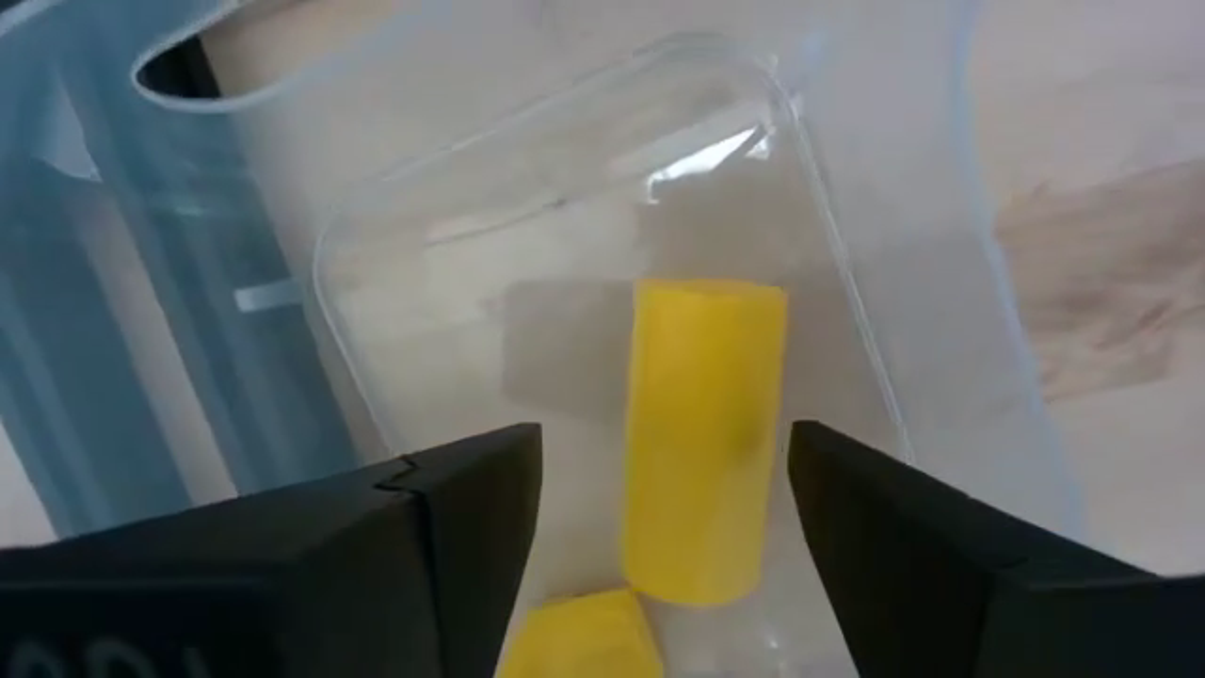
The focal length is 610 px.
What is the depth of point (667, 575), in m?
0.119
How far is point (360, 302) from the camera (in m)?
0.153
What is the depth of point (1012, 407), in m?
0.136
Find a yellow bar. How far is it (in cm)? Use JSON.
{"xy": [703, 437], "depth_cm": 11.5}
